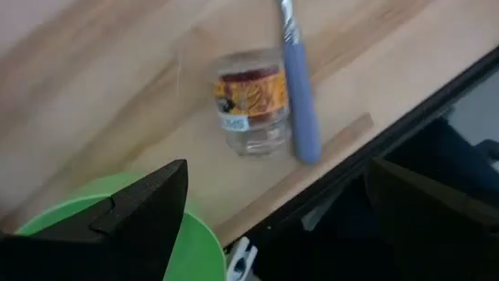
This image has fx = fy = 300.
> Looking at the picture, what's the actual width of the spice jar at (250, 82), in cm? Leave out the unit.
4.0
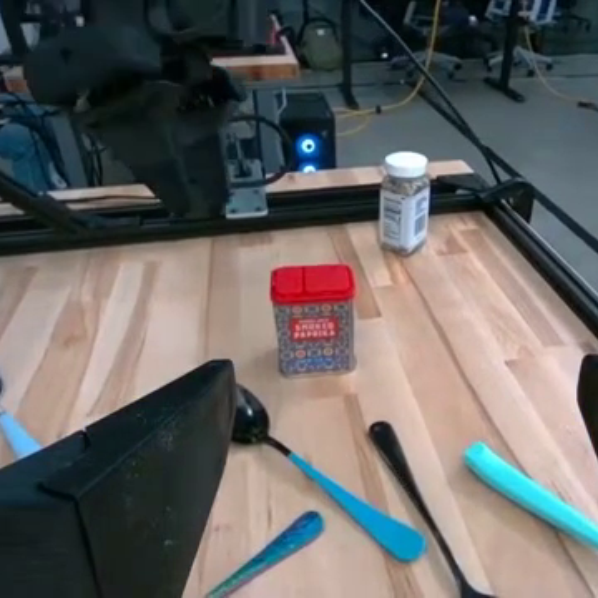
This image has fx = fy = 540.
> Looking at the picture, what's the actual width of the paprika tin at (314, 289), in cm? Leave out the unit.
5.9
